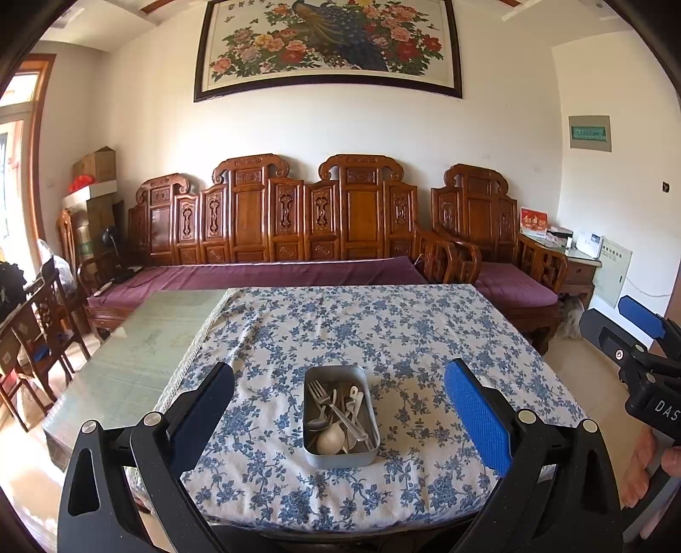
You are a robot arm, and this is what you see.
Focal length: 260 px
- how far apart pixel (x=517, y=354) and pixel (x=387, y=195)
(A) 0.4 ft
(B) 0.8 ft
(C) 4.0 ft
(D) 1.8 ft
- (C) 4.0 ft
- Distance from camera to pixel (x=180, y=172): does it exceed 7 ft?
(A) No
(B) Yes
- (A) No
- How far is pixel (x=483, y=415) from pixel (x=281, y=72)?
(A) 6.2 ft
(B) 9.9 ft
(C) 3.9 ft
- (A) 6.2 ft
